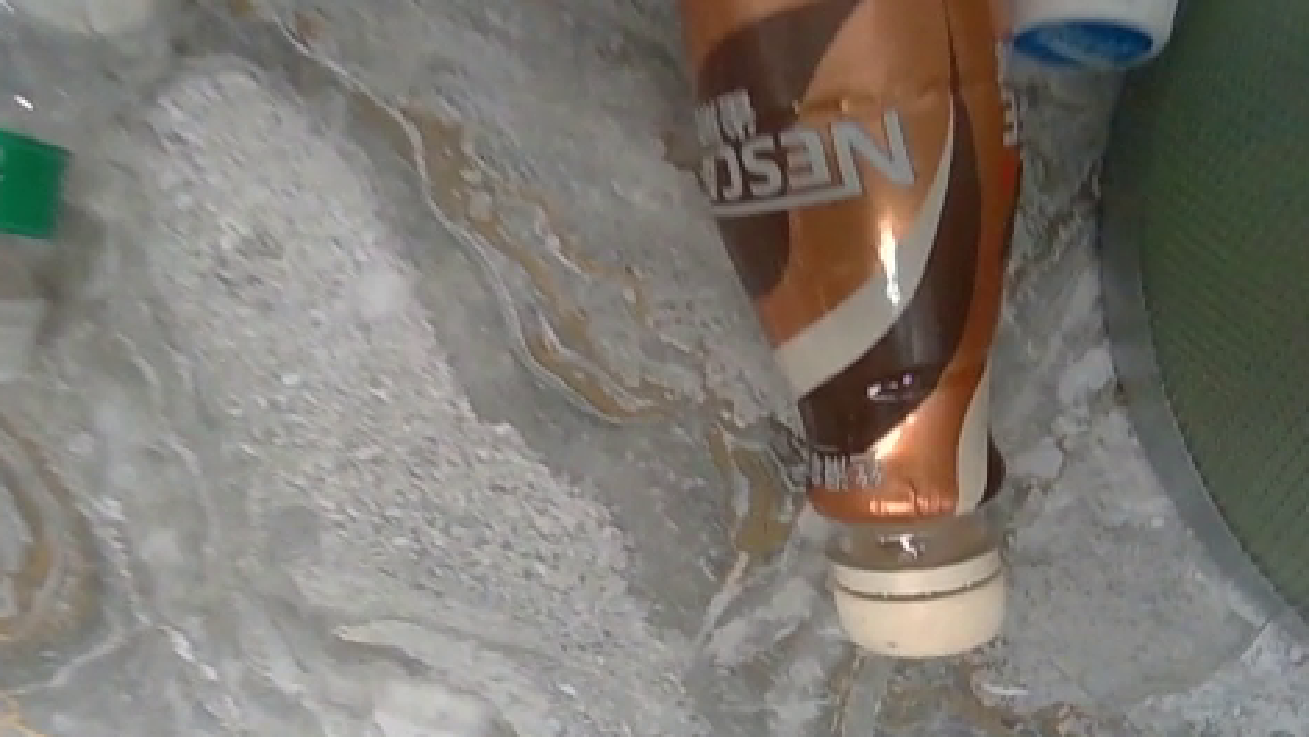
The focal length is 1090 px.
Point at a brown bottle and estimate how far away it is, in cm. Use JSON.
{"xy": [854, 218], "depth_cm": 18.2}
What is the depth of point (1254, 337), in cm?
20.2
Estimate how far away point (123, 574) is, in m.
0.24
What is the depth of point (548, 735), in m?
0.24
